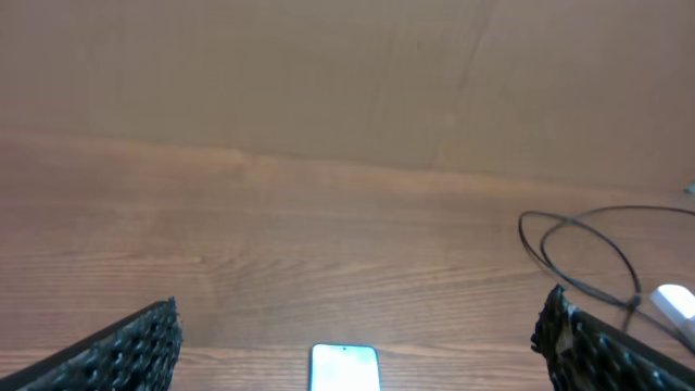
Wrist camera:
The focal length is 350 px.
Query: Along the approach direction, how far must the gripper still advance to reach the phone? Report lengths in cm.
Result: 19.6 centimetres forward.
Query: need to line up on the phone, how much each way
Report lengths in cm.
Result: Roughly 0.5 centimetres to the left and 26.4 centimetres down.
